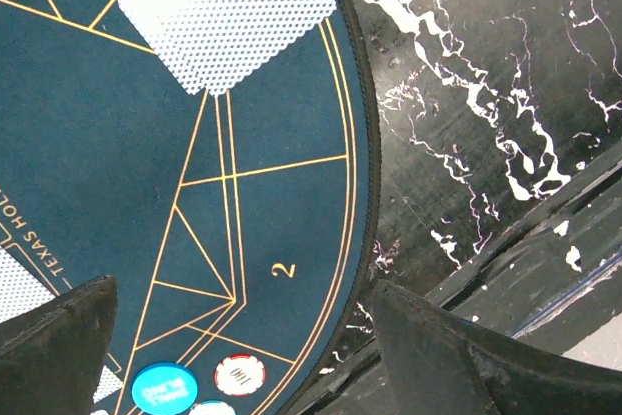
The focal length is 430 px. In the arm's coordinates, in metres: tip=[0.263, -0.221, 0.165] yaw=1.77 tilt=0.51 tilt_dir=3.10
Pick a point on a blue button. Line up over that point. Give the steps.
Blue button: at (164, 391)
Where the gripper would land: (216, 181)
Error right in the image ≈ -0.044 m
Error up in the image ≈ -0.164 m
Image right, in the arm's axes = (cos(yaw), sin(yaw)) = (cos(1.77), sin(1.77)) = (-0.198, 0.980)
Image up, in the arm's axes = (-sin(yaw), cos(yaw)) = (-0.980, -0.198)
Move = error right * image right + error up * image up = -0.044 * (-0.198, 0.980) + (-0.164) * (-0.980, -0.198) = (0.169, -0.011) m
New position = tip + move = (0.263, -0.221) + (0.169, -0.011) = (0.432, -0.232) m
Distance to move = sqrt(0.169^2 + (-0.011)^2) = 0.169 m
Lined up already (within 0.02 m)? 0.169 >= 0.02, so no
